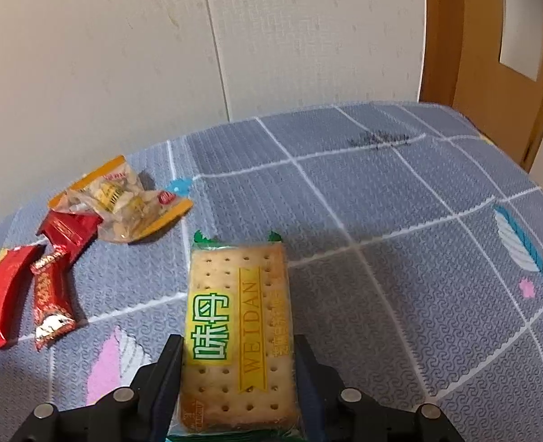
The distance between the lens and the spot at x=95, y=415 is 1.9 inches.
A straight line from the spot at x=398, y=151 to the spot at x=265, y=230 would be 6.7 inches long.
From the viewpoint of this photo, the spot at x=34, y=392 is 3.9 inches away.
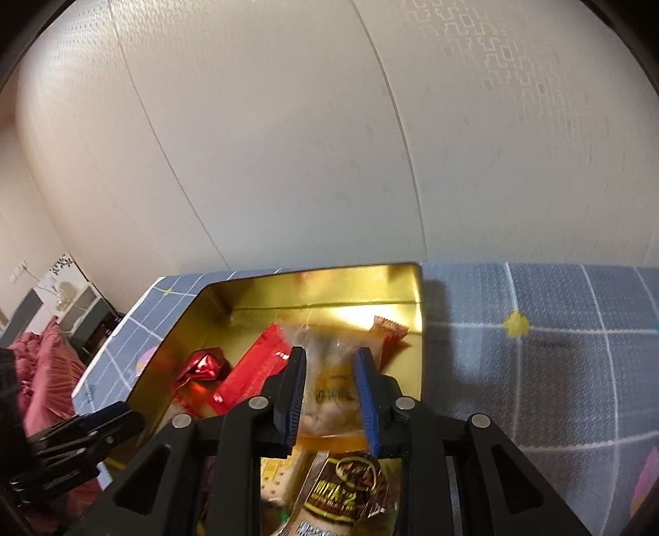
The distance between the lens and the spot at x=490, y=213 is 9.5 inches.
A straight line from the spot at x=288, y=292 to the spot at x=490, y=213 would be 10.1 inches long.
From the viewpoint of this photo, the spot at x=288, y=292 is 11.2 inches away.
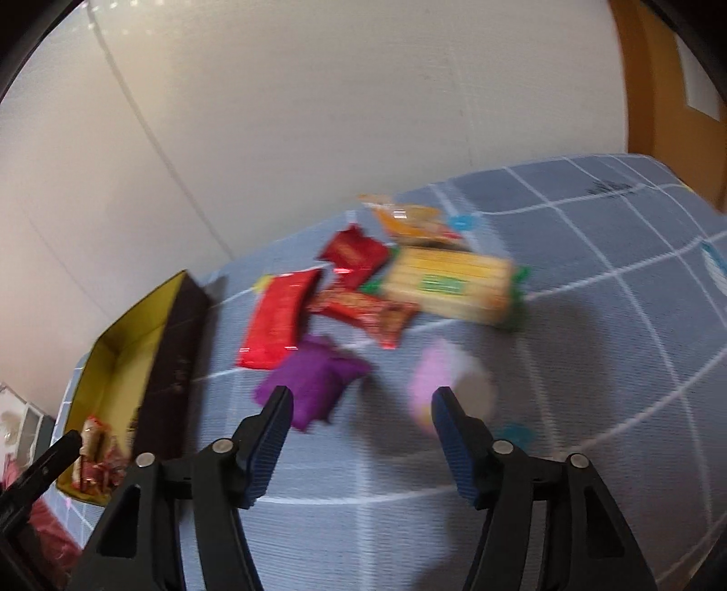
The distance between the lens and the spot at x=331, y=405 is 6.5 inches.
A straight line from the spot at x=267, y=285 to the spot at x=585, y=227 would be 12.4 inches long.
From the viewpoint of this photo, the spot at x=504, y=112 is 10.5 inches away.
